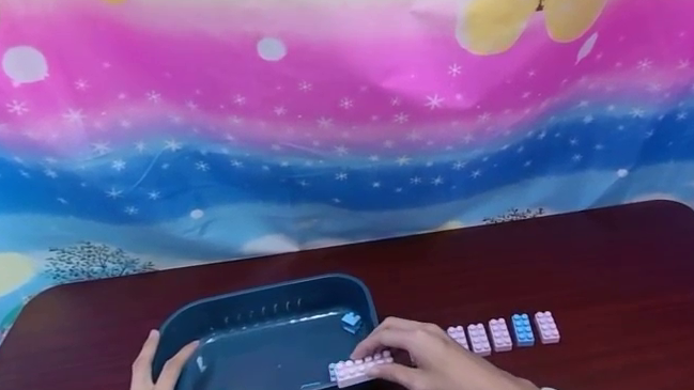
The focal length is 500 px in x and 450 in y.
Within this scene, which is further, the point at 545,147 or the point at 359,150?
the point at 545,147

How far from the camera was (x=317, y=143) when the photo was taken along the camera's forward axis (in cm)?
58.8

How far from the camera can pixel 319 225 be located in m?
0.740

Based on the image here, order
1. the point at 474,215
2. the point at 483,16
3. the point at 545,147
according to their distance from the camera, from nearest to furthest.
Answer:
the point at 483,16, the point at 545,147, the point at 474,215

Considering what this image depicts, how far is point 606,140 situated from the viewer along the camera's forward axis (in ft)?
2.239

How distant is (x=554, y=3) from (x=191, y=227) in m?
0.544

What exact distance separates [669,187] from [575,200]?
0.159 m

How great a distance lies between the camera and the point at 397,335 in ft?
1.580

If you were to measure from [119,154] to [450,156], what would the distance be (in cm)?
39.0

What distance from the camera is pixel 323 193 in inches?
26.31

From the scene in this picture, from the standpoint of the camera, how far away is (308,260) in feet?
2.556

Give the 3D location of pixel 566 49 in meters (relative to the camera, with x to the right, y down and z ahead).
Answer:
(0.241, -0.179, 0.522)

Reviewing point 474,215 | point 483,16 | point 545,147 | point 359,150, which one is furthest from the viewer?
point 474,215

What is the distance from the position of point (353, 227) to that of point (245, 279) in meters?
0.202

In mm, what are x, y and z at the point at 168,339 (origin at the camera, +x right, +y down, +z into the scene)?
(-195, 178, 596)

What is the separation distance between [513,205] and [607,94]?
0.763 ft

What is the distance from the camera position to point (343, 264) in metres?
0.748

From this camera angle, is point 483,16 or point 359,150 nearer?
point 483,16

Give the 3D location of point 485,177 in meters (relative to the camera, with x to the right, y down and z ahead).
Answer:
(0.190, -0.026, 0.671)

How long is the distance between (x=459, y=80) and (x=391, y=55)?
0.080 metres

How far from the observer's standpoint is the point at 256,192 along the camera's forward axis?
26.96 inches

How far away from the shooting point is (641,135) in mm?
672

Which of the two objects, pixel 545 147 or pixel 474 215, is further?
pixel 474 215
